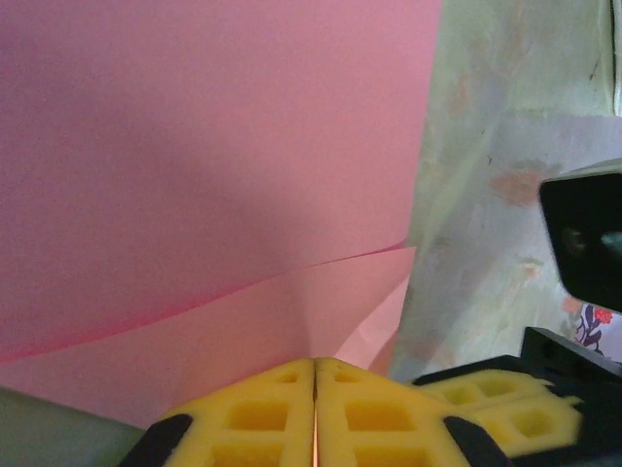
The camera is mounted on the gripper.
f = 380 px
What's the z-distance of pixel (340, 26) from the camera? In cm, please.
7.9cm
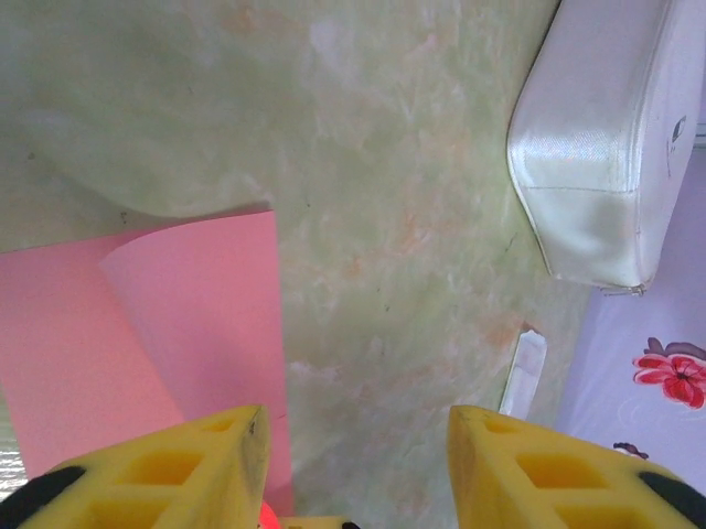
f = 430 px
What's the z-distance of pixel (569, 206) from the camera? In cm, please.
35.7cm
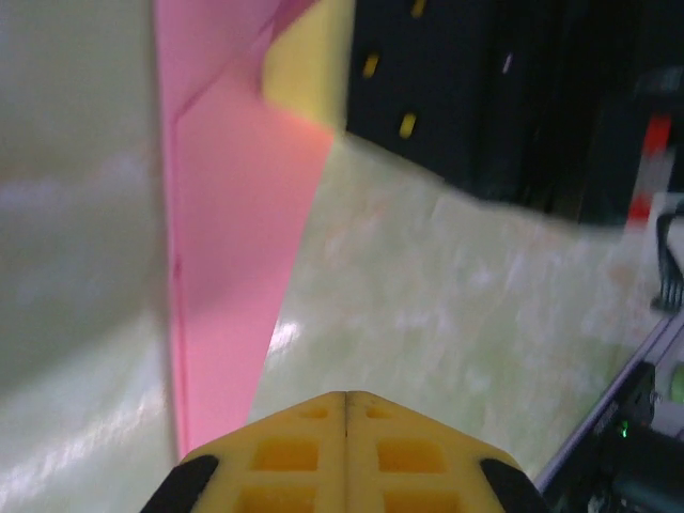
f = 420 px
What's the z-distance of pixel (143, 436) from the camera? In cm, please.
12.1cm
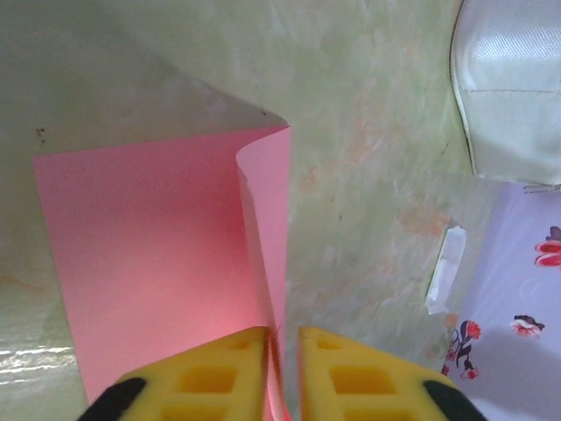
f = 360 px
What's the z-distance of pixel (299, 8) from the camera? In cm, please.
14.5cm
